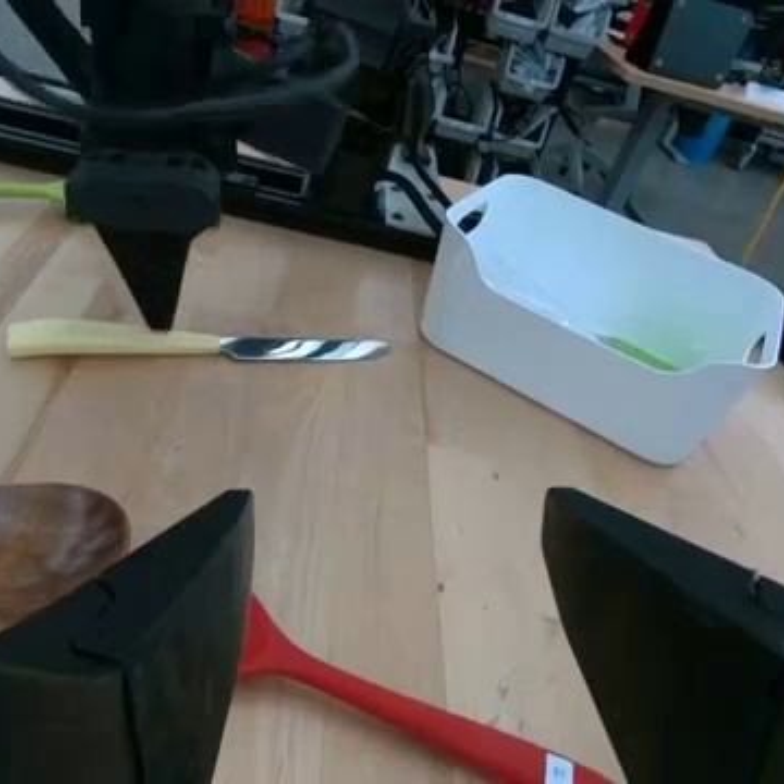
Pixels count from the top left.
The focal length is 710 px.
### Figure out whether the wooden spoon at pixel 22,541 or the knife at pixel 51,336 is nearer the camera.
the wooden spoon

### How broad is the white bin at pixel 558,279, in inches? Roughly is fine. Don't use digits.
seven inches

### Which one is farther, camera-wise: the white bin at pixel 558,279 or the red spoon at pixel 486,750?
the white bin

